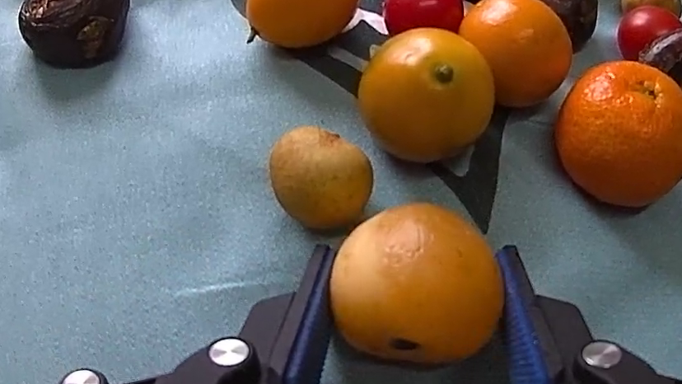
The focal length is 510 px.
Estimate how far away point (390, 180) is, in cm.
14.6
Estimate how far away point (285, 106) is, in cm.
15.5
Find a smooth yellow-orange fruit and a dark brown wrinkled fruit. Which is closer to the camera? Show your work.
Smooth yellow-orange fruit: pixel (415, 277), depth ≈ 9.7 cm
Dark brown wrinkled fruit: pixel (77, 9), depth ≈ 14.0 cm
Compare the depths: 9.7 < 14.0
Answer: smooth yellow-orange fruit
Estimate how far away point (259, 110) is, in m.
0.152
